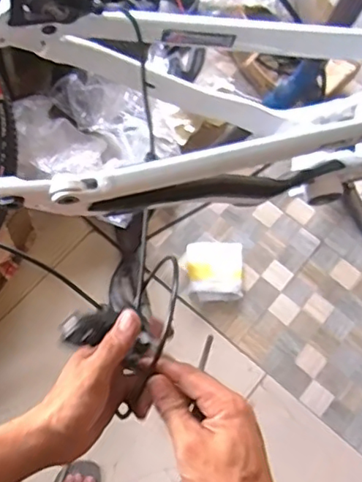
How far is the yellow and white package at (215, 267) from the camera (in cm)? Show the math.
Opposite edges: (180, 263), (242, 263)
Real size ≈ 16.7 cm
Size in the image = 242 − 180 = 62 px
Focal length ≈ 550 px
Distance from the camera = focal length × real size / size in the image = 550 × 16.7 / 62 = 148.1 cm
